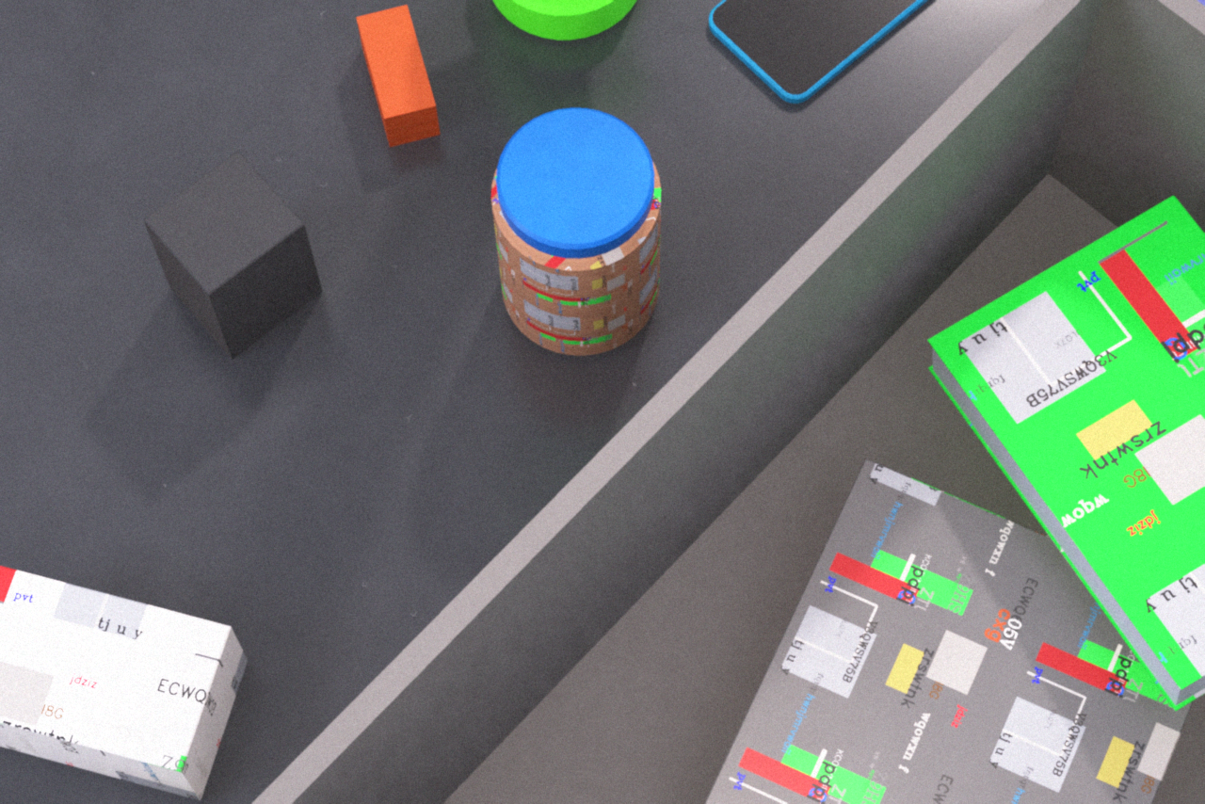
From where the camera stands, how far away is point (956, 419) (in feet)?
4.609

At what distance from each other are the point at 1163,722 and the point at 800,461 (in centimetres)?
23.9

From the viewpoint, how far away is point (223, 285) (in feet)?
4.434

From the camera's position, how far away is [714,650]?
135.8cm

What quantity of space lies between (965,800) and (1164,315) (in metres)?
0.262

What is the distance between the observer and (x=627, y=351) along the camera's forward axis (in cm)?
142.6

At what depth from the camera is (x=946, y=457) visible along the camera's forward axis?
1.397 meters

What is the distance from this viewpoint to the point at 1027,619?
1.305 meters

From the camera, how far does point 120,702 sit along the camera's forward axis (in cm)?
129.1

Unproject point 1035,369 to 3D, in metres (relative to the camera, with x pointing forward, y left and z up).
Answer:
(1.304, -0.216, 0.016)

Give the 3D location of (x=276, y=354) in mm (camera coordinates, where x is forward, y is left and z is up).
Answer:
(1428, 179, 26)

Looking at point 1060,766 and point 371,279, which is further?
point 371,279

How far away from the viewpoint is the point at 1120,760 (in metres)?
1.278

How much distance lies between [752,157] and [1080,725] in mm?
381

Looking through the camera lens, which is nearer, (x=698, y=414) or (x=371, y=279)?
(x=698, y=414)

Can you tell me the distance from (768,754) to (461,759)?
15.2cm

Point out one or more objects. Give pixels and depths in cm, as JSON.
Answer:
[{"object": "block", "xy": [398, 75], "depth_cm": 145.4}]

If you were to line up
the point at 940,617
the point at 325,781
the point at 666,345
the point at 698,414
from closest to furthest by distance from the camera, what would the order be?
the point at 325,781, the point at 698,414, the point at 940,617, the point at 666,345
